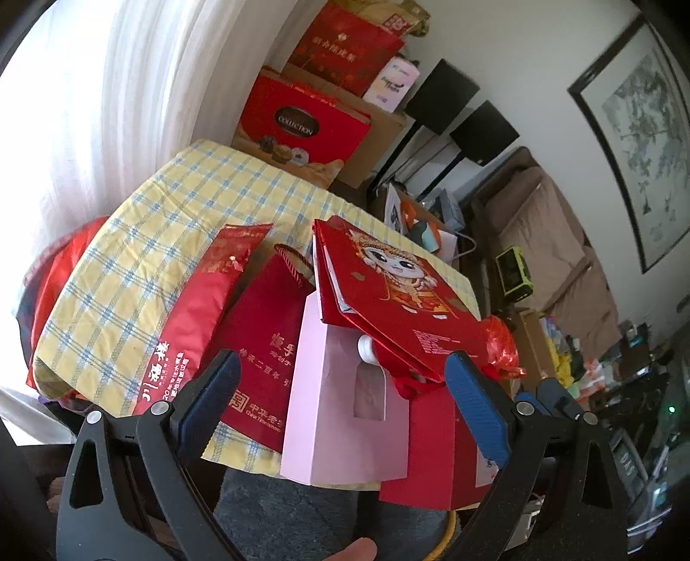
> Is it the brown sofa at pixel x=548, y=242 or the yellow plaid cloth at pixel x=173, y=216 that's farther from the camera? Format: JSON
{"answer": "brown sofa"}
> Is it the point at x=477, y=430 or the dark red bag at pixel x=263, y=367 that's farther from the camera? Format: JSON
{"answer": "dark red bag at pixel x=263, y=367"}
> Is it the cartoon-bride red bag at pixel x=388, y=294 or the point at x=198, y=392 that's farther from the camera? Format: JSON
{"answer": "cartoon-bride red bag at pixel x=388, y=294"}
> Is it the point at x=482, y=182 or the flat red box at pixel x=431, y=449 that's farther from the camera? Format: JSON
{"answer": "point at x=482, y=182"}
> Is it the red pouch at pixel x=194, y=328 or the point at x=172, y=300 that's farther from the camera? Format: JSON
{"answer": "point at x=172, y=300"}
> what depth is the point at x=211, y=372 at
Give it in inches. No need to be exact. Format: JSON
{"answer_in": 3}
